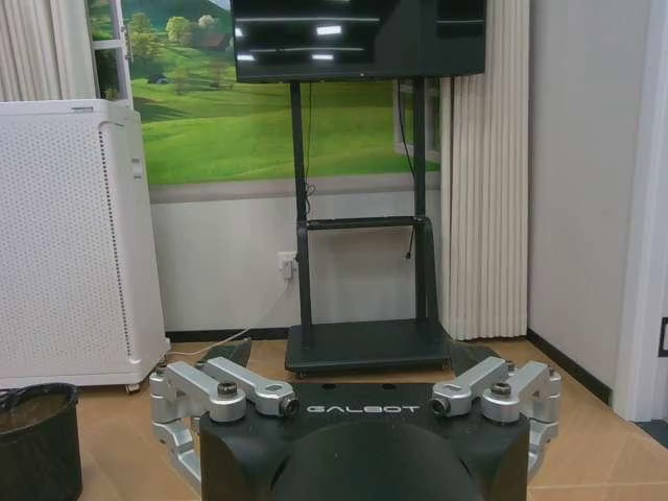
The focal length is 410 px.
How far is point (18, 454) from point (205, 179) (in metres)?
1.261

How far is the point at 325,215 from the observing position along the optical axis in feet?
6.255

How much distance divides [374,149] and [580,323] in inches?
42.62

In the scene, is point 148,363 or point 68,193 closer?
point 68,193

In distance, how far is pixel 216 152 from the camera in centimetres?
185.2

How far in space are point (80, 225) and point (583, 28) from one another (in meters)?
1.829

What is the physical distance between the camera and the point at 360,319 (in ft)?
6.559

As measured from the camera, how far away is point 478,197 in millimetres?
1744

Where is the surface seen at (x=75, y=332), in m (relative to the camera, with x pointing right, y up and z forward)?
(-0.911, -0.285, 1.465)

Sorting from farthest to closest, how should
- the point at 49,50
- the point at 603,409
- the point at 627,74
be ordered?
1. the point at 49,50
2. the point at 603,409
3. the point at 627,74

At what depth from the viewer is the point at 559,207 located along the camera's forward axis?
61.66 inches

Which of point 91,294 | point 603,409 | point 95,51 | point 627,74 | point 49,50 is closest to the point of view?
point 627,74

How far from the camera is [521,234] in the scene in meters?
1.761

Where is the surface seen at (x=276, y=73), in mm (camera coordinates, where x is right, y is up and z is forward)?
(-198, 682, 1544)

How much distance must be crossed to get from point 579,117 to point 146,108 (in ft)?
5.700

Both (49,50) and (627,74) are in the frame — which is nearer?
(627,74)

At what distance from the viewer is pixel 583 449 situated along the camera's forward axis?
1.142 metres

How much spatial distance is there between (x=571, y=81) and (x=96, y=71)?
75.08 inches

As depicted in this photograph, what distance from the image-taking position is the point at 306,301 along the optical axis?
164.8cm

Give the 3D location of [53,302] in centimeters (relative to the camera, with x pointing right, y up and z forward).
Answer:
(-97.7, -17.4, 144.5)

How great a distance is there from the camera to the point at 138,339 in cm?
149.8

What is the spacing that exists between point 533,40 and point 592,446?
1.507m

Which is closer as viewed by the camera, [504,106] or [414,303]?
[504,106]
